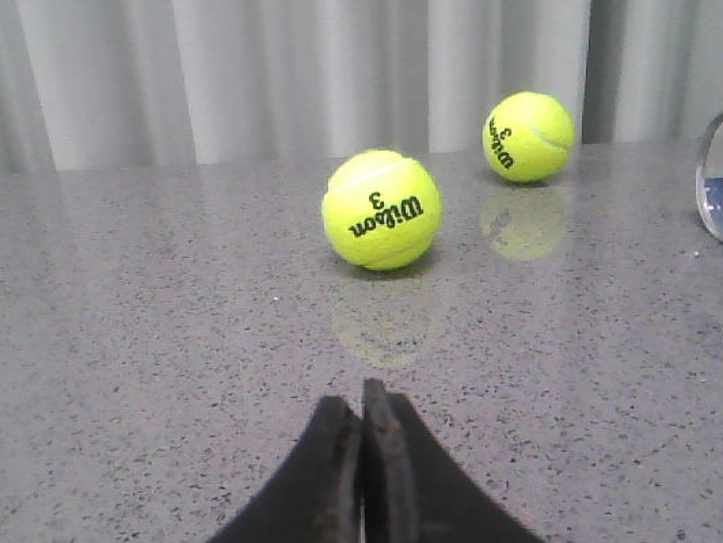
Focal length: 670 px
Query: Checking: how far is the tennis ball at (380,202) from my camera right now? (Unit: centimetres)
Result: The camera is 33.8 cm from the tennis ball at (380,202).
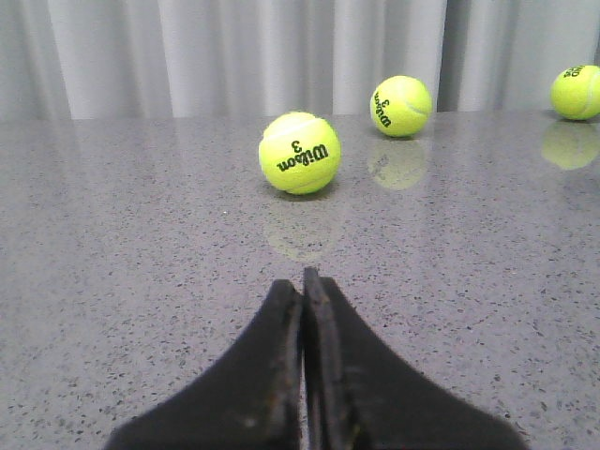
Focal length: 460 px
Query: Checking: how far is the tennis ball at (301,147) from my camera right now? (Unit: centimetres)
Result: The camera is 33.8 cm from the tennis ball at (301,147).
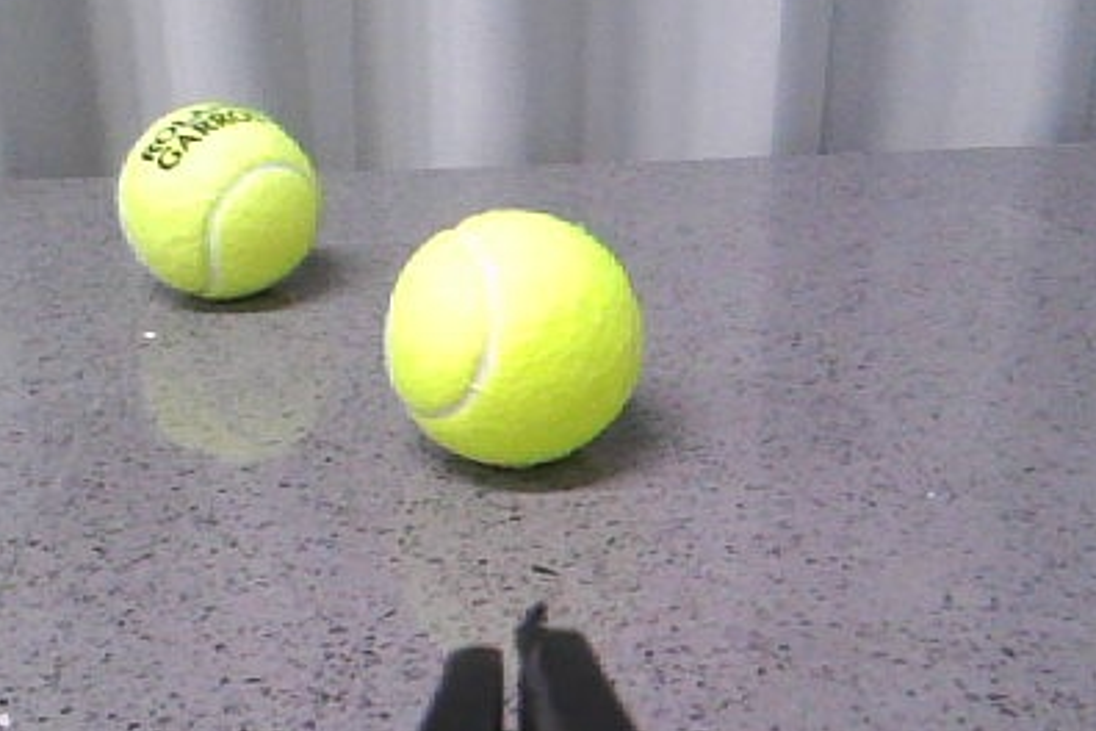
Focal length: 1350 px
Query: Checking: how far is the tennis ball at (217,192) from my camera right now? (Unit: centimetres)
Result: The camera is 42.7 cm from the tennis ball at (217,192).
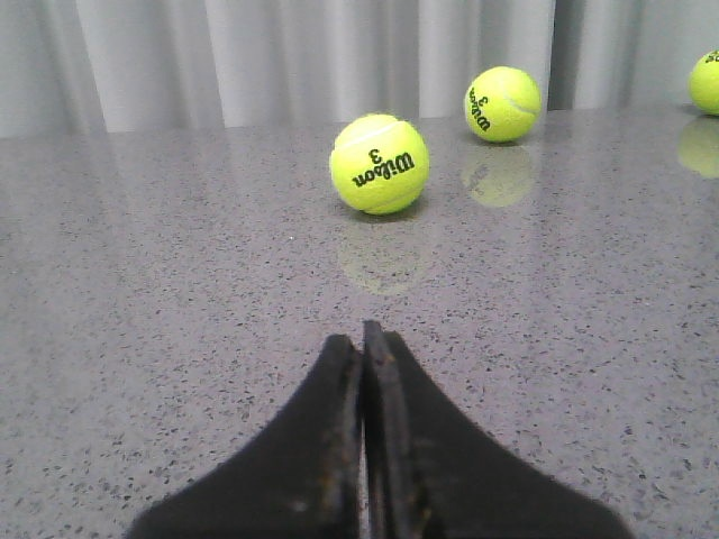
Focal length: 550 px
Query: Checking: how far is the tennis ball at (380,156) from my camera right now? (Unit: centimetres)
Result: The camera is 33.3 cm from the tennis ball at (380,156).
